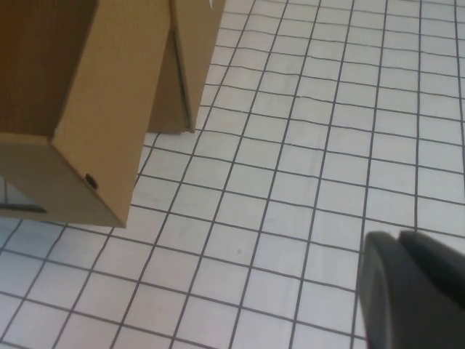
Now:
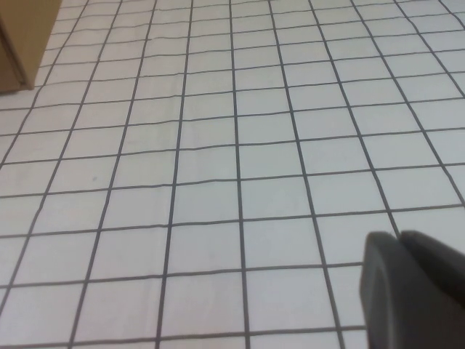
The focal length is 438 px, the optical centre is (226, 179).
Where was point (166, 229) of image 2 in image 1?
[291, 323]
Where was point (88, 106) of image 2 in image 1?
[238, 167]
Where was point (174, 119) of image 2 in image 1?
[309, 205]
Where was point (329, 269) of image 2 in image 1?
out of view
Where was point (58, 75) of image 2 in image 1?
[215, 121]
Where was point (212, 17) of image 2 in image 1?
[359, 81]
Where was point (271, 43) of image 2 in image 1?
[411, 133]
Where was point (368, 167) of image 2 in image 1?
out of view
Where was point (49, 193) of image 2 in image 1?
[203, 256]
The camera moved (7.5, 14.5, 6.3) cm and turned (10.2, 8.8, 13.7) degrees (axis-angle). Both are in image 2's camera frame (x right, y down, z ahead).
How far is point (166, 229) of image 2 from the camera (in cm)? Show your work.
Match in image 1: (291, 323)
Lens distortion: small
With the camera's turn undone = (291, 323) rotated by (-10.2, -8.8, -13.7) degrees = (270, 398)
Parallax in y = 398 - 229 = 169 px
Pixels from centre = 398 - 179 = 219 px
Depth = (focal length * move down - pixels from centre * move ahead) / parallax = (438 * 14.5 - 219 * 6.3) / 169 = (6351 - 1379.7) / 169 = 4971.3 / 169 = 29.4 cm
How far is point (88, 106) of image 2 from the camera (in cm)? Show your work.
Match in image 1: (238, 167)
Lens distortion: small
With the camera's turn undone = (238, 167) rotated by (-10.2, -8.8, -13.7) degrees = (177, 251)
Parallax in y = 251 - 106 = 145 px
Pixels from centre = 251 - 179 = 72 px
Depth = (focal length * move down - pixels from centre * move ahead) / parallax = (438 * 14.5 - 72 * 6.3) / 145 = (6351 - 453.6) / 145 = 5897.4 / 145 = 40.7 cm
